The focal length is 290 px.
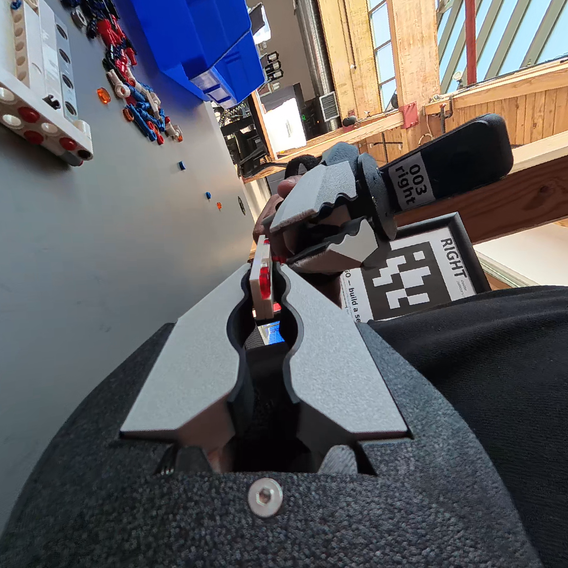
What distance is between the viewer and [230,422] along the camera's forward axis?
67 millimetres

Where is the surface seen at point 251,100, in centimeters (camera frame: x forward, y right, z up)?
(248.7, -28.9, 153.6)

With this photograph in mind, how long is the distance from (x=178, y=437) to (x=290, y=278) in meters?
0.075

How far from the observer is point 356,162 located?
22.3cm

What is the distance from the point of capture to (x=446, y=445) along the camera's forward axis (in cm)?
6.2

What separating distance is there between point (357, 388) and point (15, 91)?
0.489 ft

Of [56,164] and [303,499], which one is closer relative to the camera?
[303,499]

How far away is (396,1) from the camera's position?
4.383 meters

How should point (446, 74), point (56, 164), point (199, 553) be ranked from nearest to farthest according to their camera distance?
point (199, 553)
point (56, 164)
point (446, 74)

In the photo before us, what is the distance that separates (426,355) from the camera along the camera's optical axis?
0.796ft

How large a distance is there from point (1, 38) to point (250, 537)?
0.193 m

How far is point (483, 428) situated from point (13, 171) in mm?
287

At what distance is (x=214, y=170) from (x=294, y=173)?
0.718 ft

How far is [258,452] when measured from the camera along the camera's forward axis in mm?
203

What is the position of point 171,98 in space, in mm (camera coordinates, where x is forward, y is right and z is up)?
(313, -122, 198)

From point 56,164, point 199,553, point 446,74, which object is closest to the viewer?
point 199,553

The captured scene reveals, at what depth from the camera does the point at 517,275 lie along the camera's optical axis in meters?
2.531

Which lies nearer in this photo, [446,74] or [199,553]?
[199,553]

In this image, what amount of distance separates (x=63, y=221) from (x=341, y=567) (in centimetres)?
14.8

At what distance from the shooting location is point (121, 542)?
4.1 centimetres

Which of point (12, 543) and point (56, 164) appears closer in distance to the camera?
point (12, 543)

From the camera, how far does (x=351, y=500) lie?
0.048m

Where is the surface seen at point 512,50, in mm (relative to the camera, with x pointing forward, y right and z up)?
(4433, 3215, 3301)
